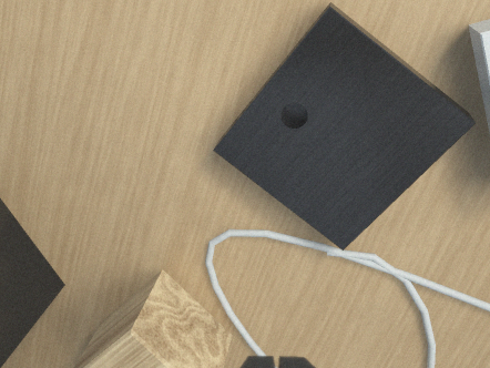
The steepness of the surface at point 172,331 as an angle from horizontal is 90 degrees.
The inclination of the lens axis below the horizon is 64 degrees.
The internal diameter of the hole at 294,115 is 1 centimetre.
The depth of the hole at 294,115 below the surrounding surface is 1 centimetre.
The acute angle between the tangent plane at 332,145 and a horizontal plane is 0 degrees.
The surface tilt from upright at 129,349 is 90 degrees.
